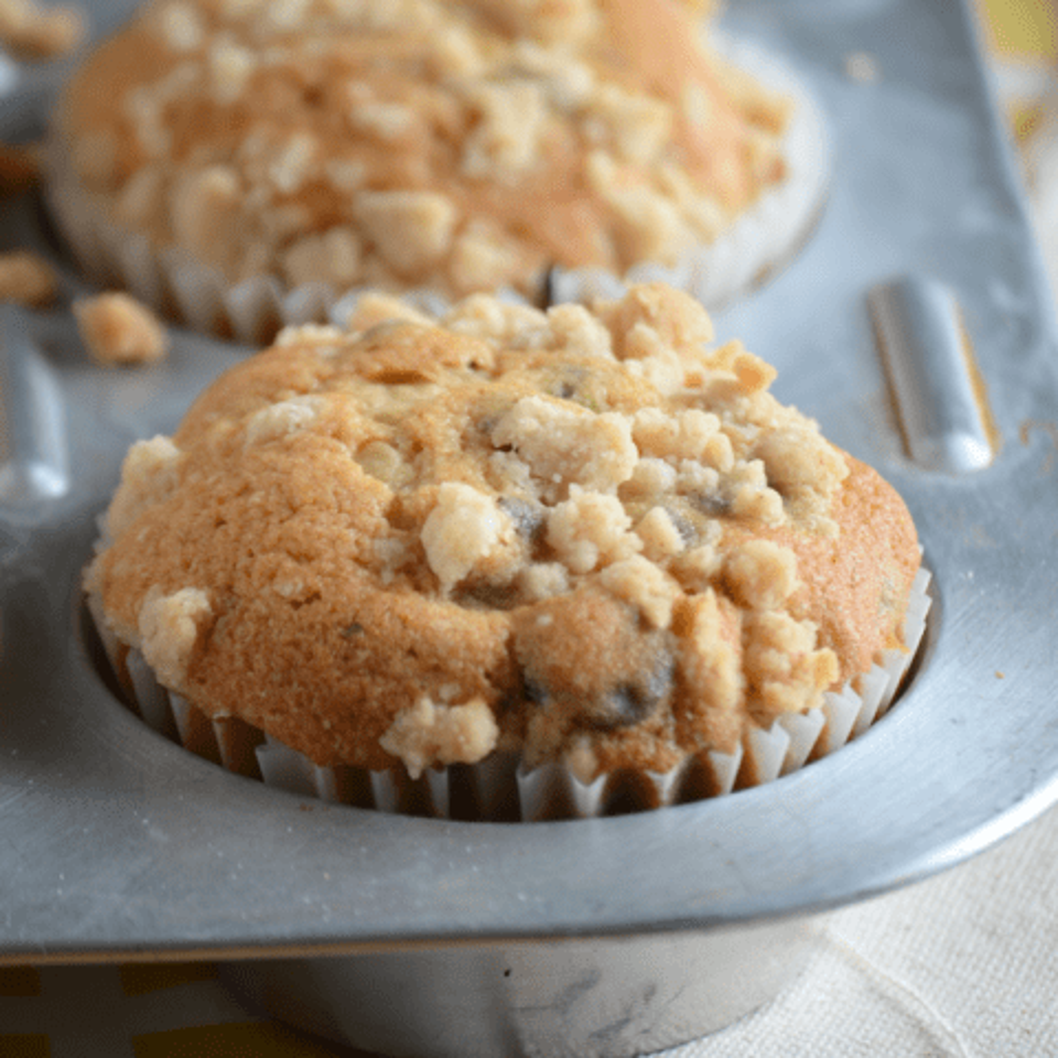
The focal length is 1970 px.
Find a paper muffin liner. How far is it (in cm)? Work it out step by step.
Position in the image: (505, 772)
Opposite edges: (162, 732), (889, 706)
Size in pixels = sqrt((889 - 162)^2 + (732 - 706)^2) = 727 px
Actual size ≈ 5.8 cm
Distance from the camera = focal length * actual size / size in pixels = 1970 * 5.8 / 727 = 15.7 cm
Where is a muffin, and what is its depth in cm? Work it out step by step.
Position in the image: (510, 565)
Opposite edges: (100, 552), (920, 585)
Size in pixels = sqrt((920 - 100)^2 + (585 - 552)^2) = 821 px
Actual size ≈ 6.6 cm
Distance from the camera = focal length * actual size / size in pixels = 1970 * 6.6 / 821 = 15.8 cm
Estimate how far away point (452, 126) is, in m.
0.214
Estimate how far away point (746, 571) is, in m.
0.154
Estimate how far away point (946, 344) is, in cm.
20.7
